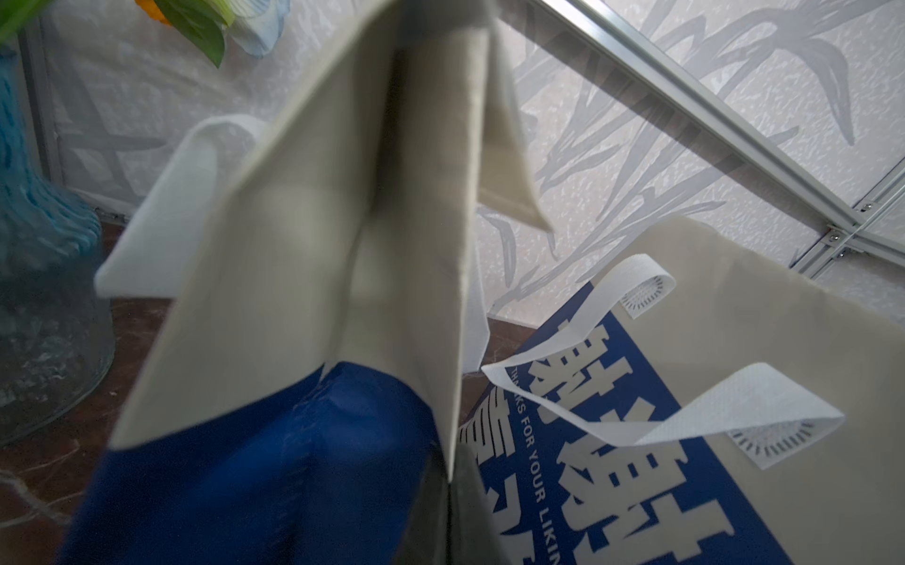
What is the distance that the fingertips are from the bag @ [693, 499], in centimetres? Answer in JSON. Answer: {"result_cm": 11.2}
